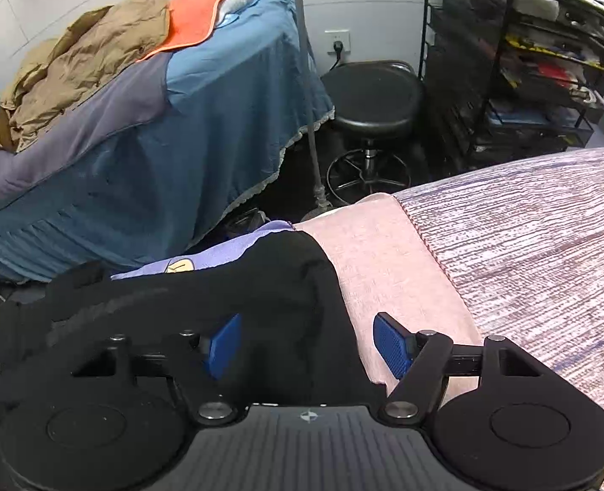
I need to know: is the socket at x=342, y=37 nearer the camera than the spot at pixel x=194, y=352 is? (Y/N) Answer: N
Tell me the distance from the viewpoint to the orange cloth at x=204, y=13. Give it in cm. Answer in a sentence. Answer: In camera coordinates, the orange cloth at x=204, y=13 has a depth of 43.3 cm.
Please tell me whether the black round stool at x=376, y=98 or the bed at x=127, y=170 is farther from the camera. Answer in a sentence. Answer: In terms of distance to the camera, between the black round stool at x=376, y=98 and the bed at x=127, y=170 the larger belongs to the black round stool.
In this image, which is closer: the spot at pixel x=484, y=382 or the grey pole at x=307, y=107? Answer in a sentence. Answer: Of the spot at pixel x=484, y=382 and the grey pole at x=307, y=107, nearest the camera position is the spot at pixel x=484, y=382.
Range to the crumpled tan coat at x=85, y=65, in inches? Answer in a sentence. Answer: From where the picture was taken, the crumpled tan coat at x=85, y=65 is about 16.8 in away.
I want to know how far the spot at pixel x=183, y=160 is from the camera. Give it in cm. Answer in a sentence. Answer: The spot at pixel x=183, y=160 is at a depth of 55.6 cm.
